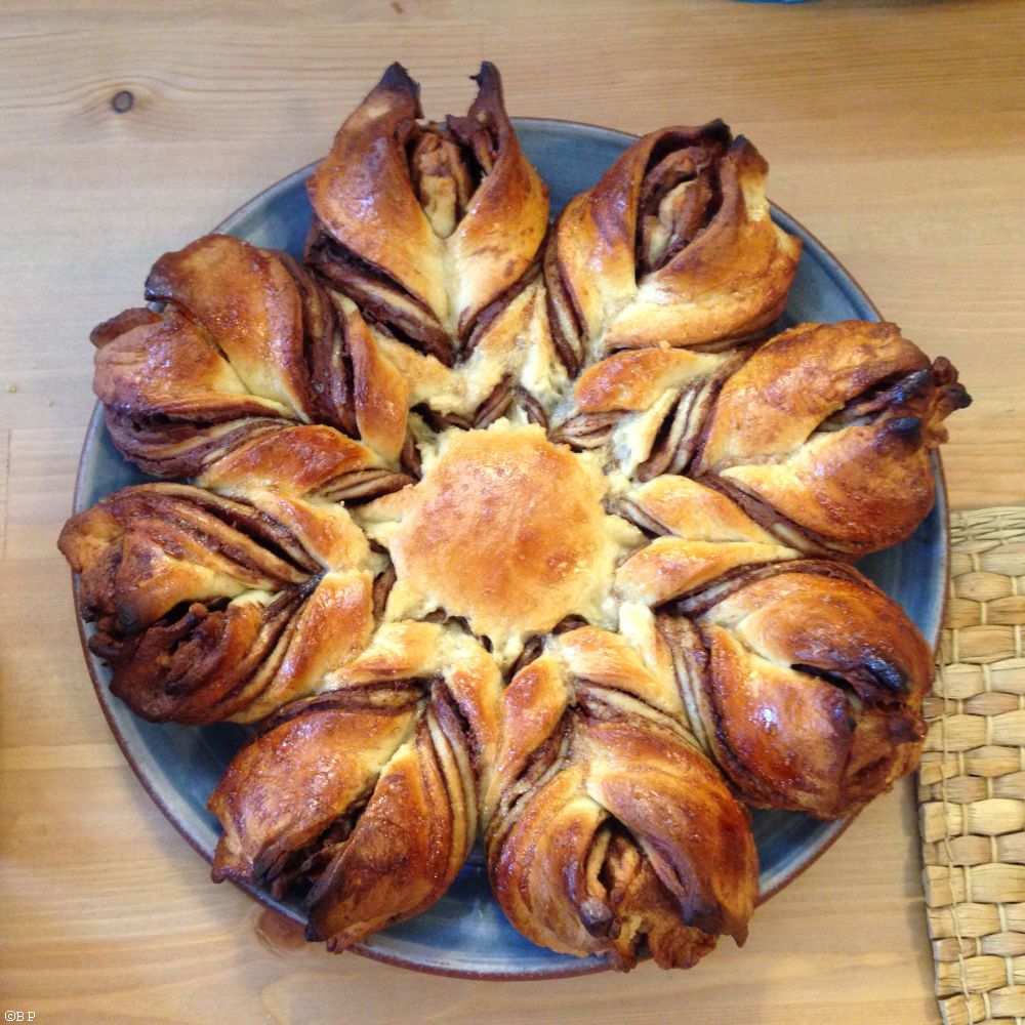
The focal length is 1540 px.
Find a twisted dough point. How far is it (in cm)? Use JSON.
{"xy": [614, 810], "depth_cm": 48.6}
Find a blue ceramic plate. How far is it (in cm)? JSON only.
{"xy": [468, 900], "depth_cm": 53.9}
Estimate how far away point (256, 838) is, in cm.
49.1
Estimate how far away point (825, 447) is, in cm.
51.6
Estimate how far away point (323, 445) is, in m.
0.525
